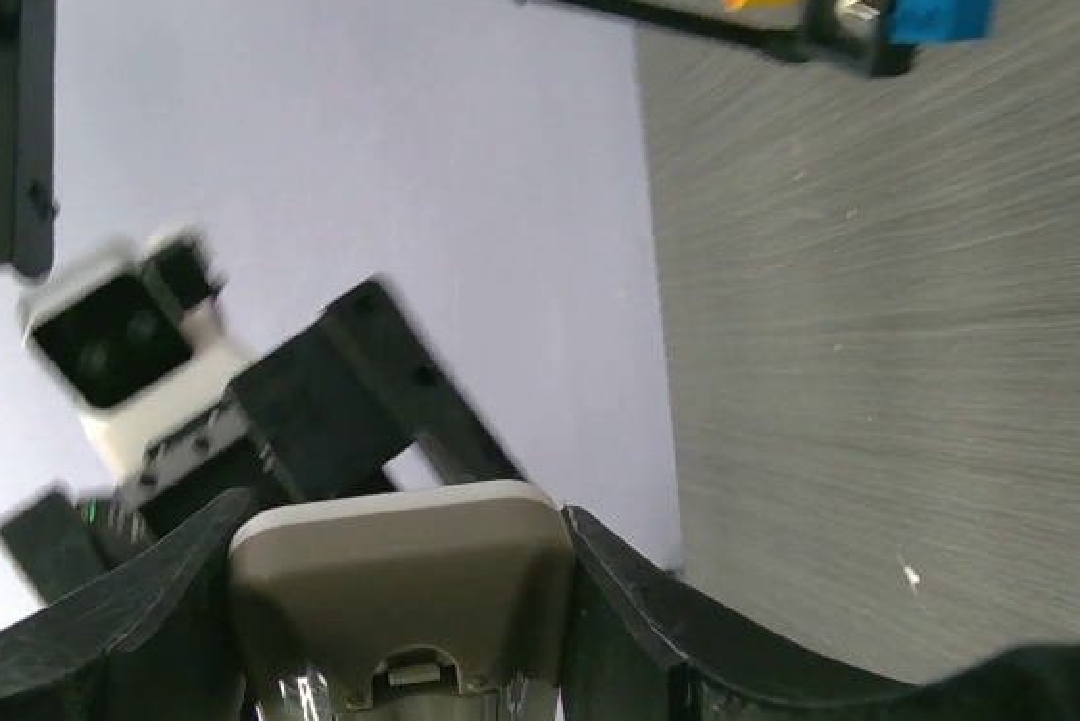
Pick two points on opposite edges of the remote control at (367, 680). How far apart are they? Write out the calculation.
Actual span ≈ 4.7 cm
Edge pixels: (250, 680), (558, 680)
Span in the image = 558 - 250 = 308 px
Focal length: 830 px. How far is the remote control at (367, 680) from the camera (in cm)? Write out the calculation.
Depth = focal length × actual span / span in the image = 830 × 4.7 / 308 = 12.7 cm
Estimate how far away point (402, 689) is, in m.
0.127
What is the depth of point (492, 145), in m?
0.771
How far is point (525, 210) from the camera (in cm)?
77.9
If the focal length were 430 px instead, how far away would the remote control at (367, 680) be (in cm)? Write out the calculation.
Depth = focal length × actual span / span in the image = 430 × 4.7 / 308 = 6.6 cm
